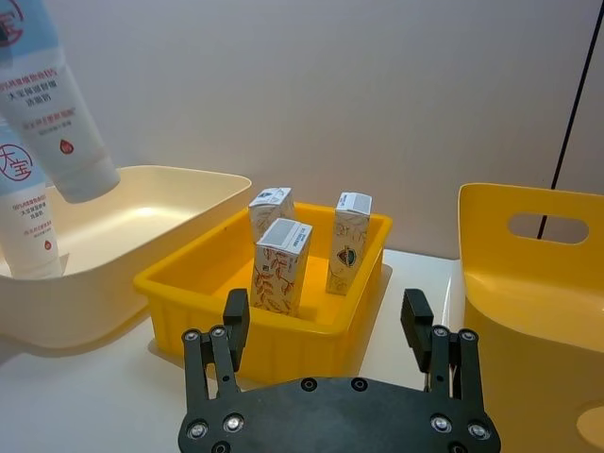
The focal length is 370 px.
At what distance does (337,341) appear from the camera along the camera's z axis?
24.5 cm

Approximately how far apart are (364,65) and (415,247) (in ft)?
0.827

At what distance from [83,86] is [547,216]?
738 millimetres

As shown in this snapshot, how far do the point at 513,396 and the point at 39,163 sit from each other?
36.1cm

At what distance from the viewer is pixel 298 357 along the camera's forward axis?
0.263 metres

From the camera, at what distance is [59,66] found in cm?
27.1

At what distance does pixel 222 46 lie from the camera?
51.7cm

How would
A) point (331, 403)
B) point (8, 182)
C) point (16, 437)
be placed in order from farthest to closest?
point (8, 182) → point (16, 437) → point (331, 403)

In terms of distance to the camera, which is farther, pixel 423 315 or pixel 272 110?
pixel 272 110

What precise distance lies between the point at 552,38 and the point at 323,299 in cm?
36.7

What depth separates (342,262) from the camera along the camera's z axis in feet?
1.287

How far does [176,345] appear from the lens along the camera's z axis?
0.313 m

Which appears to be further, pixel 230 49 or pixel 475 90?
pixel 230 49

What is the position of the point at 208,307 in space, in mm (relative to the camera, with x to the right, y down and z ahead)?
(-69, 58, 267)

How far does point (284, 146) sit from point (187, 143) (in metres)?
0.173

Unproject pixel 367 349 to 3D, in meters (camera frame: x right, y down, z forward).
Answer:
(0.058, 0.113, 0.339)

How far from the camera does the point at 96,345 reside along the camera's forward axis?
1.075 feet

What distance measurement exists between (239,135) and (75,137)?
29.2 cm

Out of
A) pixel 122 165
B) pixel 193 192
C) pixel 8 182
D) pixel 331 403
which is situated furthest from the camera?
pixel 122 165

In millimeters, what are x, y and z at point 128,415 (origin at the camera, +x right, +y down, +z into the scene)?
(-127, 137, 266)

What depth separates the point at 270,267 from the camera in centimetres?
29.3

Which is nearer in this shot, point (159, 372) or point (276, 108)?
point (159, 372)

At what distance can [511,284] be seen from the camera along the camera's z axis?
0.438 metres
